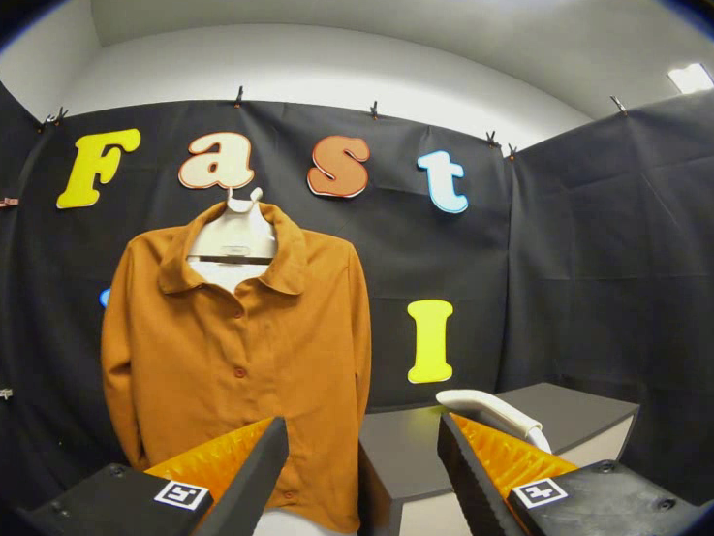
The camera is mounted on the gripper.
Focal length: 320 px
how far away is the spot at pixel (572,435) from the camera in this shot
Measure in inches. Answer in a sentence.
The distance between the lens and the spot at pixel (572,435) is 13.5in.
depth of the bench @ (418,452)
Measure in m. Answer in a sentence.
From the lens, the bench @ (418,452) is about 0.392m away.
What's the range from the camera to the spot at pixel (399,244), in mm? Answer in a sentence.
The z-distance from the camera to the spot at pixel (399,244) is 1008mm.
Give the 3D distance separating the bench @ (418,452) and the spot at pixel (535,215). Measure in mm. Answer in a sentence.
The Euclidean distance from the bench @ (418,452) to the spot at pixel (535,215) measures 1088mm.
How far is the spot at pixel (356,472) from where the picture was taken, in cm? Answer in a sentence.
The z-distance from the camera to the spot at pixel (356,472) is 38.8cm.
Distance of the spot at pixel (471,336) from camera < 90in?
yes
